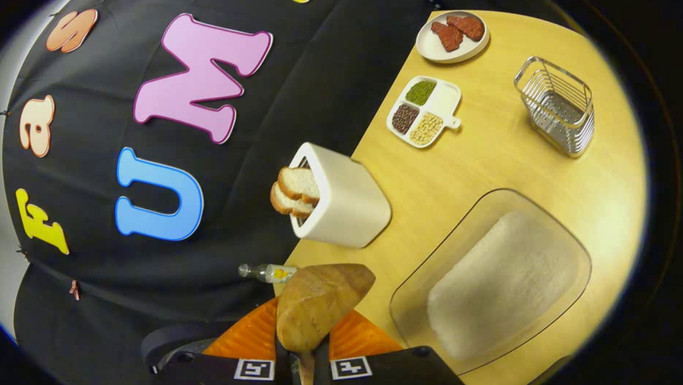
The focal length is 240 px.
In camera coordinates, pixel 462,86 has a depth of 0.368 m.
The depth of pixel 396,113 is 0.507 m.
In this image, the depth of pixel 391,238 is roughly 0.441 m.
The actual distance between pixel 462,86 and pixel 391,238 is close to 0.368 m.
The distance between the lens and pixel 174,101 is 0.440 m.
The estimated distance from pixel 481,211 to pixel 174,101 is 0.711 m.
